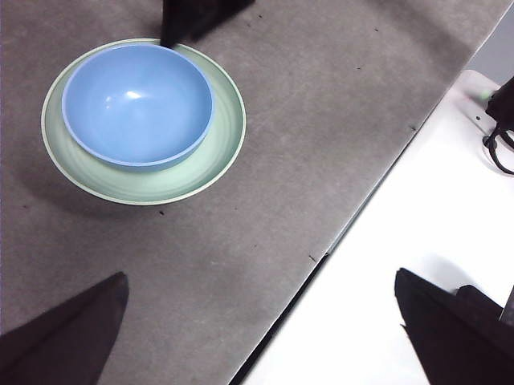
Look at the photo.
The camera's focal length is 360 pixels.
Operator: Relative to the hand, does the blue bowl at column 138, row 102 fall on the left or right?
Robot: left
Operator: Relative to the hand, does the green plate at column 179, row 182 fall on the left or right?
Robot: left
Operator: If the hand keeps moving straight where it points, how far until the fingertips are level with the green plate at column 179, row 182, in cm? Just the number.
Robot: 25
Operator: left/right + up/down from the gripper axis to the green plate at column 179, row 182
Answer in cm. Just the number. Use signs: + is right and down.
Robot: (-9, 5)
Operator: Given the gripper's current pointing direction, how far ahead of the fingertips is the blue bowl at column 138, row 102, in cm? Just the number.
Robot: 31
